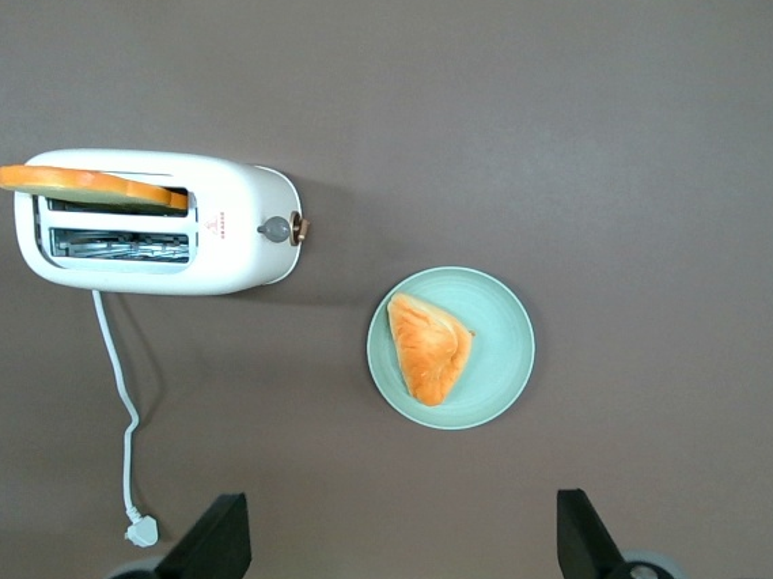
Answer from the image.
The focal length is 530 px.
Of the toaster and the plate, which has the smaller depth? Answer: The toaster
Is the plate more than 110 millimeters wide, edge to edge? True or false? Answer: True
